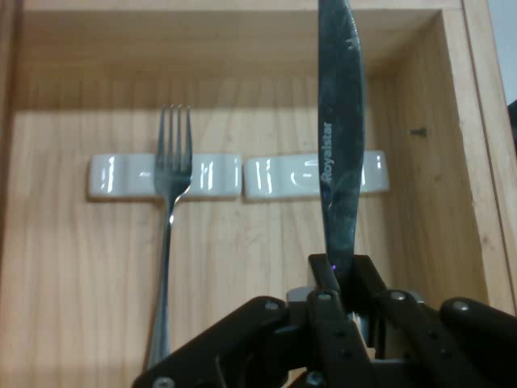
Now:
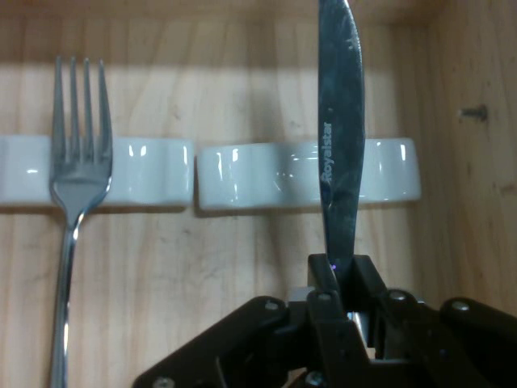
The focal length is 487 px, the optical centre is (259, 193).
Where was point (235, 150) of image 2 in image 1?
[267, 160]
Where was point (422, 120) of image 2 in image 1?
[391, 139]
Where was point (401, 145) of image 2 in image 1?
[377, 155]
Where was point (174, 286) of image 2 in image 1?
[230, 247]
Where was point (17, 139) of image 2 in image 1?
[134, 156]
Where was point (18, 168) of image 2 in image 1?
[134, 174]
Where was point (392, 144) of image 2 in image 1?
[371, 154]
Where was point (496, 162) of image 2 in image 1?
[431, 163]
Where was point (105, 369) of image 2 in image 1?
[189, 298]
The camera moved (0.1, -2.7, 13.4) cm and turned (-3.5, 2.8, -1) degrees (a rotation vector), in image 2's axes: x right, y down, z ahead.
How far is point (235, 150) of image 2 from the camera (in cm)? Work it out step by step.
Same point in image 1: (267, 160)
Lens distortion: small
With the camera's turn undone = (267, 160) rotated by (3.5, -2.8, 1) degrees = (244, 130)
Disparity in y = 130 − 150 = -20 px
Pixels from centre = 130 − 193 = -63 px
Depth = (focal length × move down − pixels from centre × move ahead) ÷ disparity = (487 × (-2.7) − (-63) × 13.4) ÷ (-20) = (-1314.9 − (-844.2)) ÷ (-20) = -470.7 ÷ (-20) = 23.5 cm
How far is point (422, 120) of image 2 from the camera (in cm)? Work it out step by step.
Same point in image 1: (391, 139)
Lens distortion: small
With the camera's turn undone = (391, 139) rotated by (3.5, -2.8, 1) degrees = (368, 112)
Disparity in x = 368 − 422 = -54 px
Pixels from centre = 368 − 259 = 109 px
Depth = (focal length × move right − pixels from centre × move ahead) ÷ disparity = (487 × 0.1 − 109 × 13.4) ÷ (-54) = (48.7 − 1460.6) ÷ (-54) = -1411.9 ÷ (-54) = 26.1 cm
